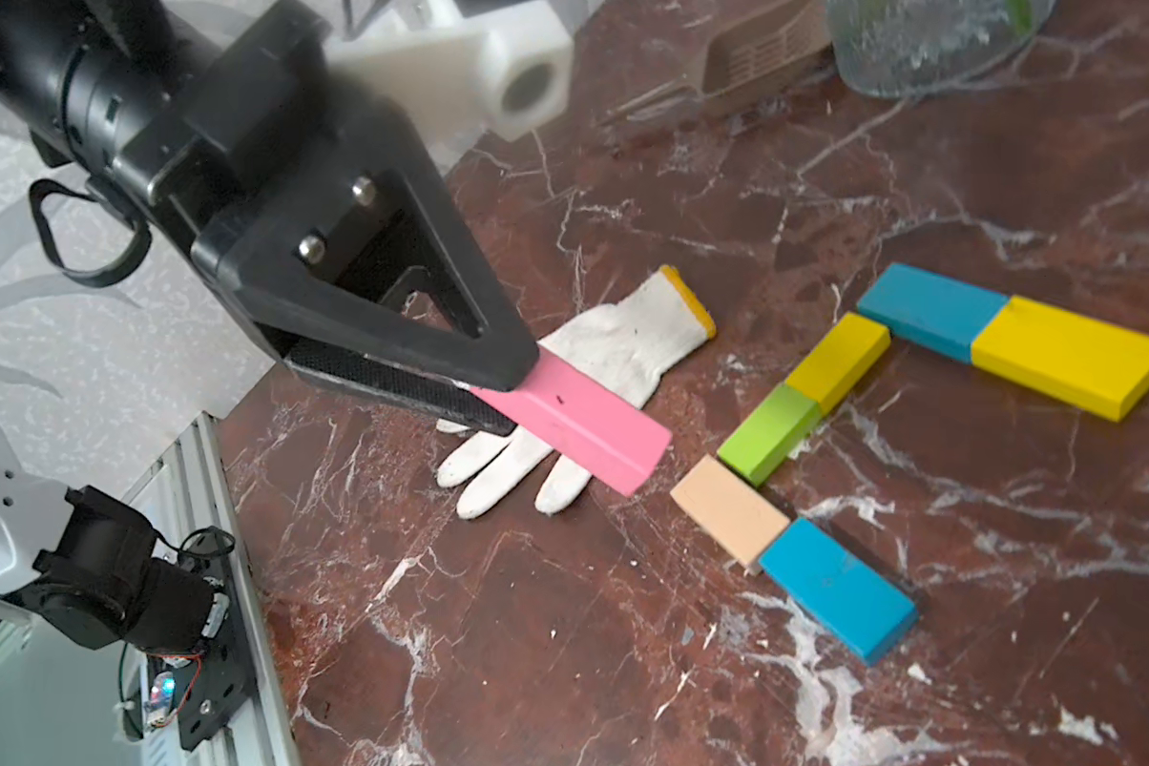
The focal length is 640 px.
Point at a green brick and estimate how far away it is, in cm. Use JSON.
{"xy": [787, 414], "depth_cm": 33.5}
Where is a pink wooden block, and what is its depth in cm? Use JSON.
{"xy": [565, 406], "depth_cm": 18.0}
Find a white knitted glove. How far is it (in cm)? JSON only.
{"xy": [629, 339], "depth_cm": 43.4}
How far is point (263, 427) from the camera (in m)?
0.678
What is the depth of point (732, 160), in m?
0.479
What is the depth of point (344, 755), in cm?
39.9
